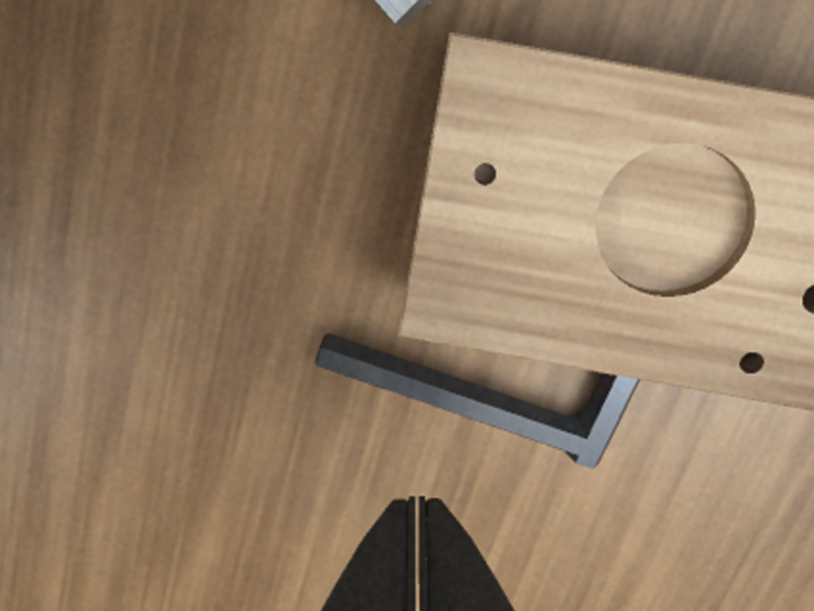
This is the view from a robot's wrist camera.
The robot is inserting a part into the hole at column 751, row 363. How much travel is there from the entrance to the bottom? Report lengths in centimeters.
approximately 0.6 cm

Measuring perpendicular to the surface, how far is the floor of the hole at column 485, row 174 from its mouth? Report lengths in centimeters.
approximately 0.5 cm

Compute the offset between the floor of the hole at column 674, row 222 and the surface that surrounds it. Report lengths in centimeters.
approximately 0.4 cm

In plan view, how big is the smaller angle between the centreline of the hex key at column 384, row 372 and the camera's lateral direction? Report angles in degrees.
approximately 19 degrees

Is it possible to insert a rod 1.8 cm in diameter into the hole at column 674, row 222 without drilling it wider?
yes

